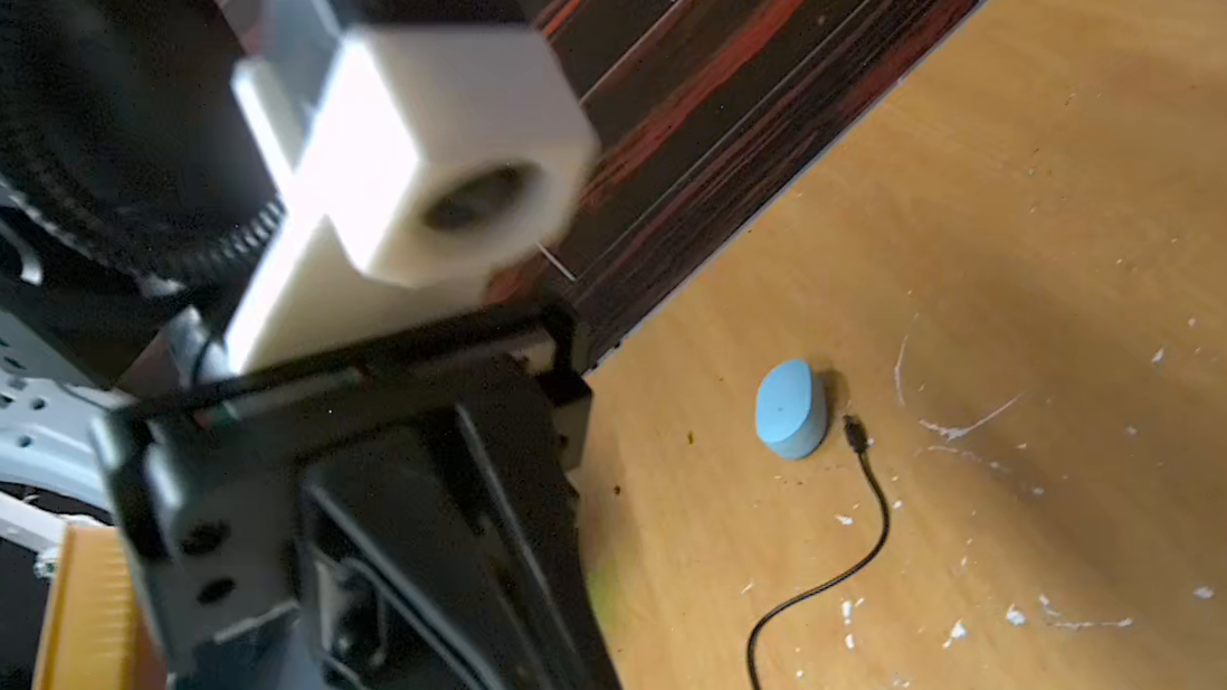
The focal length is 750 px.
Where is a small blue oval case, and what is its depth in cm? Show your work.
Pixel: (793, 397)
Endpoints: (791, 360), (791, 459)
Size in the image = 459 - 360 = 99 px
True size ~ 5.9 cm
Depth = focal length * true size / size in the image = 750 * 5.9 / 99 = 44.7 cm
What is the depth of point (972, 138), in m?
0.528
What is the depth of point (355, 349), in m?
0.152
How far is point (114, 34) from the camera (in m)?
0.141
